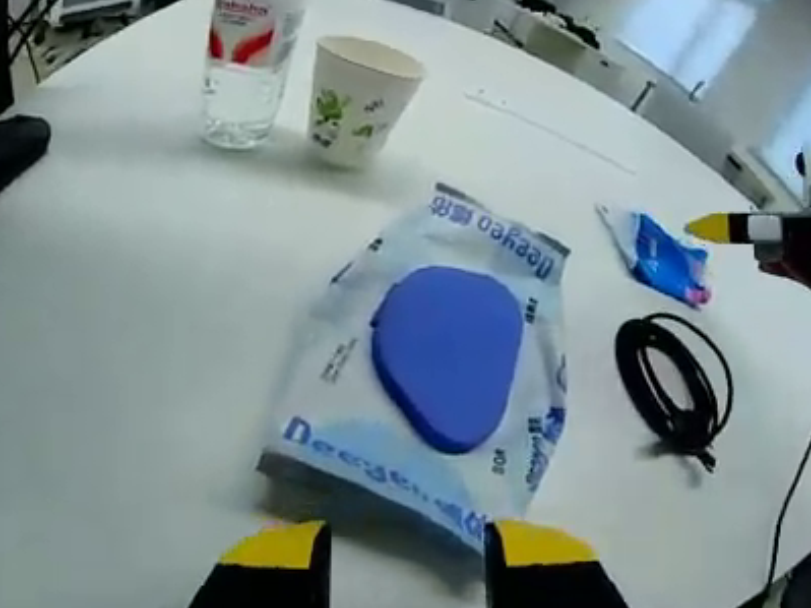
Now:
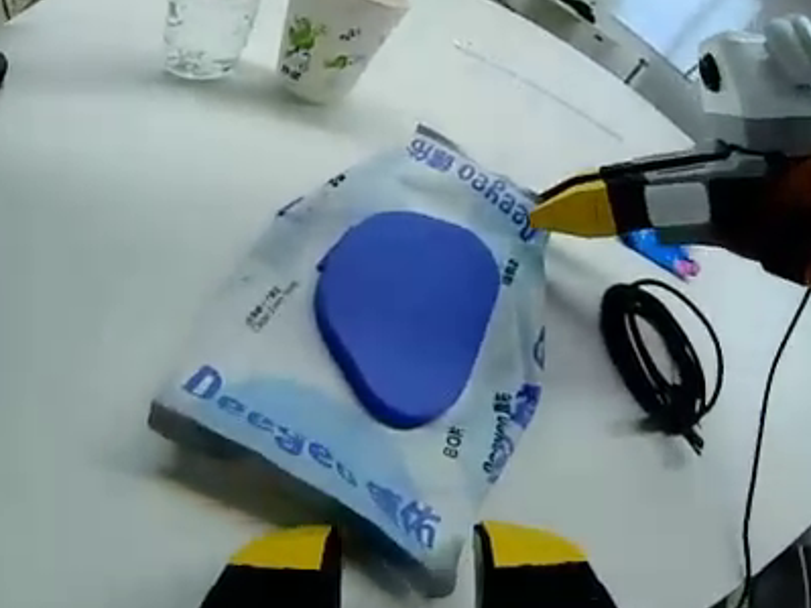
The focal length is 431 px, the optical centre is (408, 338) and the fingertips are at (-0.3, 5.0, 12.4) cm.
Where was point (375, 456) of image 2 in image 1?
[439, 477]
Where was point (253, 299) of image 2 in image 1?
[323, 357]
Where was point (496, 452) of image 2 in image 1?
[535, 466]
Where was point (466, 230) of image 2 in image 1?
[490, 278]
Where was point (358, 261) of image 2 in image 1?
[405, 315]
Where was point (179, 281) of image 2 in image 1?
[250, 342]
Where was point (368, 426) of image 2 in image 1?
[429, 453]
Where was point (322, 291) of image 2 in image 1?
[377, 344]
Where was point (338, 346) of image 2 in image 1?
[397, 390]
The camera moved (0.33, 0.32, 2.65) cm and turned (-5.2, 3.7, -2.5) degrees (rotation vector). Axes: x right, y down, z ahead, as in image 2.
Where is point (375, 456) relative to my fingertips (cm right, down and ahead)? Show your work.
Same point in image 1: (439, 477)
Lens distortion: too large to triangulate
Depth ≈ 13.0 cm
Right of the camera = (x - centre x) × depth / focal length = (375 - 408) × 13.0 / 431 = -1.0 cm
Down from the camera = (y - centre y) × depth / focal length = (456 - 338) × 13.0 / 431 = 3.6 cm
From the fingertips = (right, down, depth) - fingertips = (-1.0, 3.6, 13.0) - (-0.3, 5.0, 12.4) = (-0.7, -1.4, 0.6) cm
Between the fingers? maybe
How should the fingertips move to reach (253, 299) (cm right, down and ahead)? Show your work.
Same point in image 1: (323, 357)
Lens distortion: too large to triangulate
Depth ≈ 14.2 cm
Right of the camera ≈ -5.4 cm
Down from the camera ≈ -1.3 cm
From the fingertips = (right, down, depth) - fingertips = (-5.4, -1.3, 14.2) - (-0.3, 5.0, 12.4) = (-5.1, -6.3, 1.8) cm
Between the fingers? no
